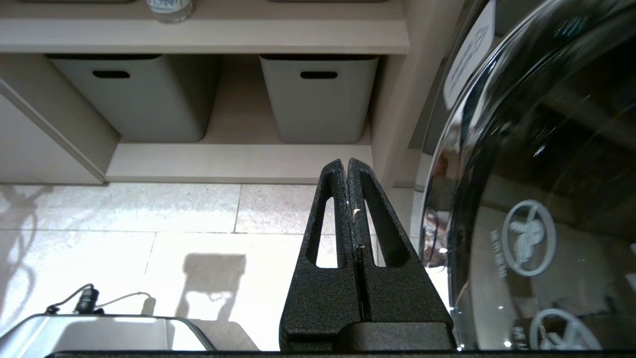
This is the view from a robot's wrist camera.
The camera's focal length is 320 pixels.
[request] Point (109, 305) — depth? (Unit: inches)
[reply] 29.1 in.
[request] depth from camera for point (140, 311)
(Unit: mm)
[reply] 733 mm.
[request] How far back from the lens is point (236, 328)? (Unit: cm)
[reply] 71.6 cm.
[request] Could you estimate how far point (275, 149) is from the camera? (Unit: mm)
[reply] 909 mm.
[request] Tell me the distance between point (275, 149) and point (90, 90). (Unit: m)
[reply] 0.456 m.
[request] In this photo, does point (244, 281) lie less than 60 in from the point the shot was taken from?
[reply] Yep.
